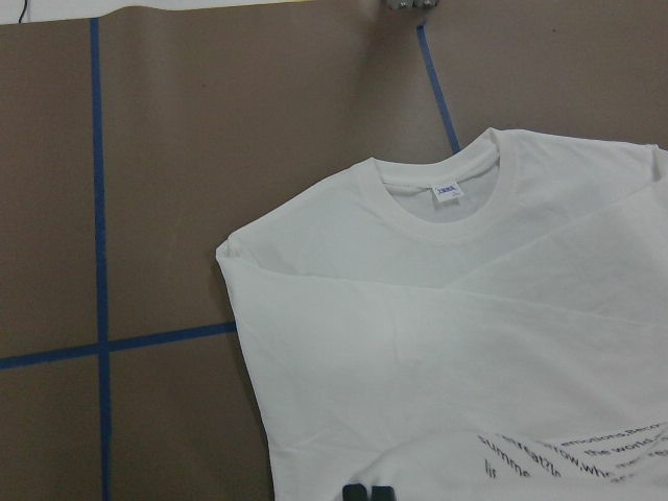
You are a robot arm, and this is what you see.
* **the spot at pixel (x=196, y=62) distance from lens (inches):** 22.7
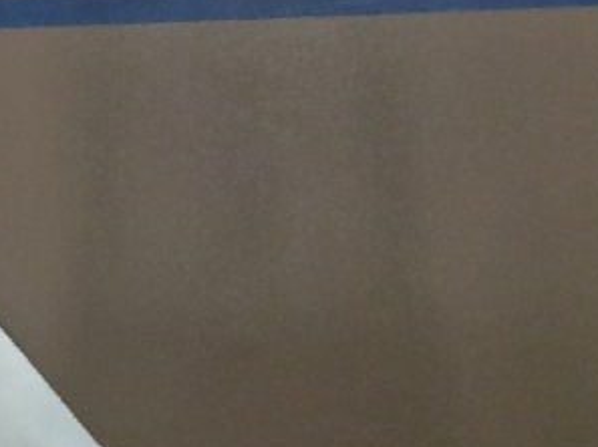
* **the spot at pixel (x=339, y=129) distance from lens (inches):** 9.0
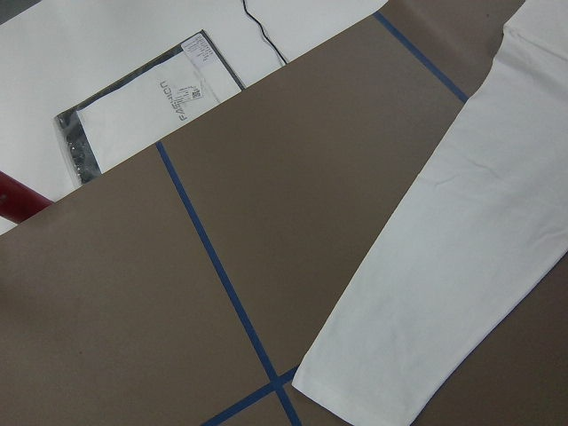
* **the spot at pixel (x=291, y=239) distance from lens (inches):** 21.0
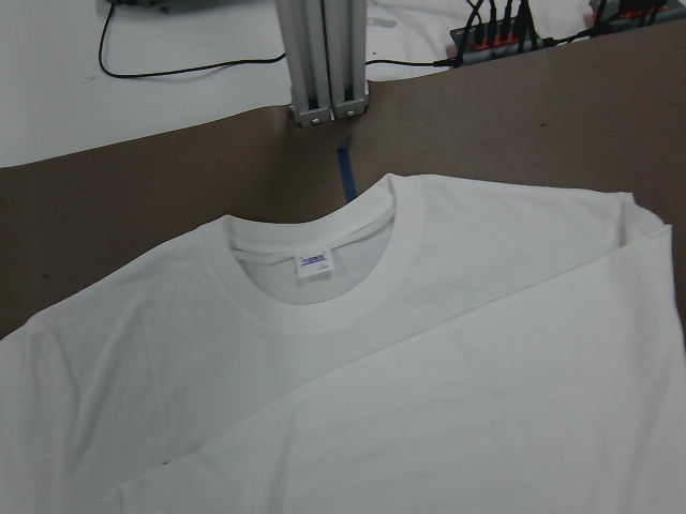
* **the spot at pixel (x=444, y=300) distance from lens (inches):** 16.9
